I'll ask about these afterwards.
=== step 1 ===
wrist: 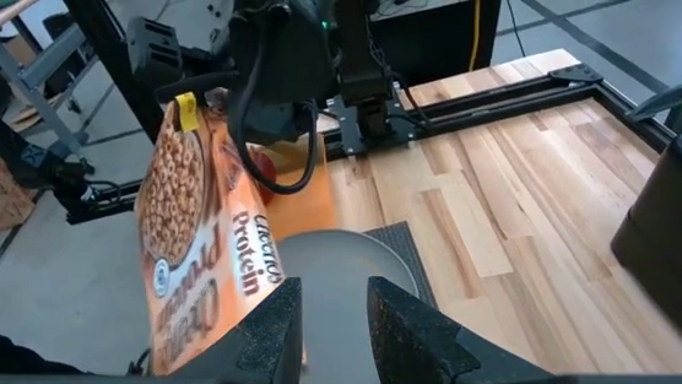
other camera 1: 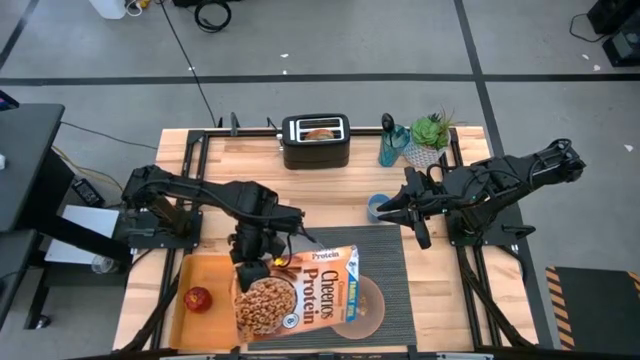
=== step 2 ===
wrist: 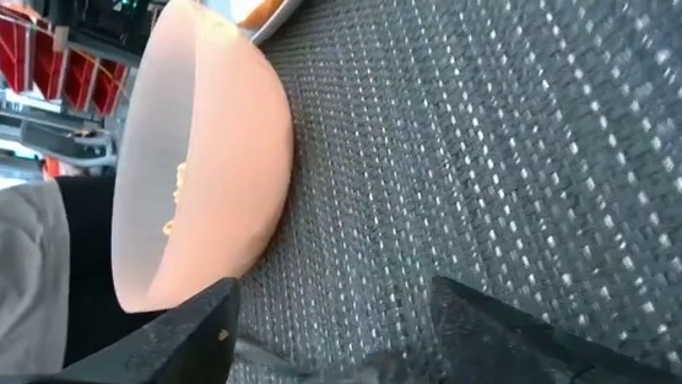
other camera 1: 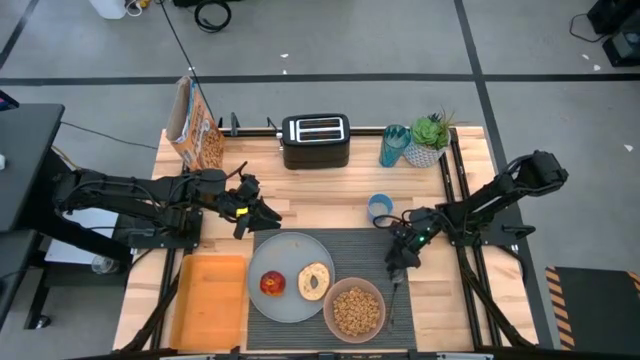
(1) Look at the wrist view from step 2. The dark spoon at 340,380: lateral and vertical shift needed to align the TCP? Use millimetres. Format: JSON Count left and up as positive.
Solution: {"left_mm": -6, "up_mm": -62}
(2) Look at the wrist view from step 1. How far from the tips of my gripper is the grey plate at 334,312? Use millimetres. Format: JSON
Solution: {"estimate_mm": 417}
